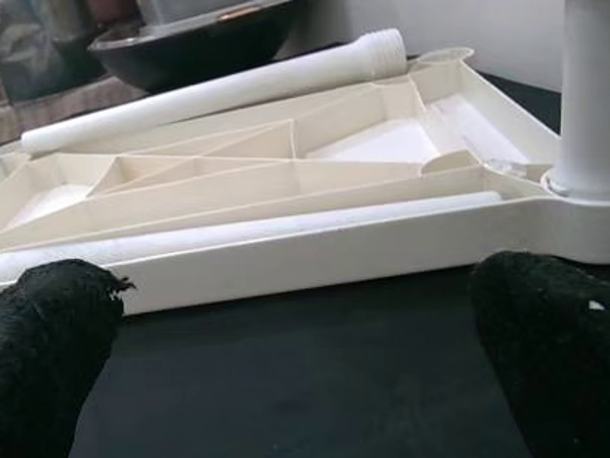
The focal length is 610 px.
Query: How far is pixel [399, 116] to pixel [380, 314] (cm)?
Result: 27 cm
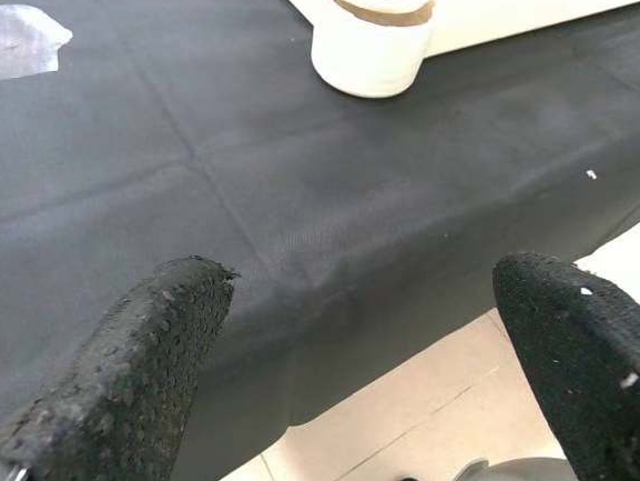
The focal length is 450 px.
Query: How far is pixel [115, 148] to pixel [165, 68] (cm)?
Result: 5 cm
